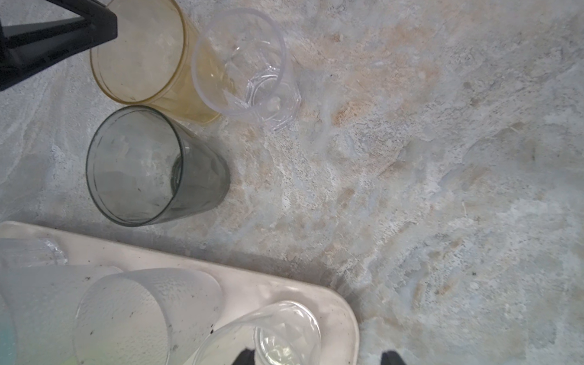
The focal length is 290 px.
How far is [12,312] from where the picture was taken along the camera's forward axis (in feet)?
0.616

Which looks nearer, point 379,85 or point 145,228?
point 379,85

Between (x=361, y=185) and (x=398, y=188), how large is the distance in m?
0.029

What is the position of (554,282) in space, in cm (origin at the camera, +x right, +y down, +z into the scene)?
(18.6, 6.6, 18.6)

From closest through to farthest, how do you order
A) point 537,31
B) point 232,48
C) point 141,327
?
point 141,327
point 537,31
point 232,48

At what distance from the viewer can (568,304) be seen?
0.183 metres

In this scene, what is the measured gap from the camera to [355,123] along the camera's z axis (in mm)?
240

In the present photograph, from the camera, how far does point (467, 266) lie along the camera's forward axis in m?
0.204

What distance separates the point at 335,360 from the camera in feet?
0.726

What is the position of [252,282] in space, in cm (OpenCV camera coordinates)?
(-3.3, 8.0, 24.8)

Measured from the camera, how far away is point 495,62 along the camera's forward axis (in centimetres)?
21.2

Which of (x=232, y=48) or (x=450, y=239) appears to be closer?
(x=450, y=239)

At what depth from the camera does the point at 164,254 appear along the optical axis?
267mm

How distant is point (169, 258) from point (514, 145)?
0.295m

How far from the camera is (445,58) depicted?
0.224 meters

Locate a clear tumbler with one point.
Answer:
(253,72)

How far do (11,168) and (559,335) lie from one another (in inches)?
20.64

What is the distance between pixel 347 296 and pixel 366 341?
1.39 inches
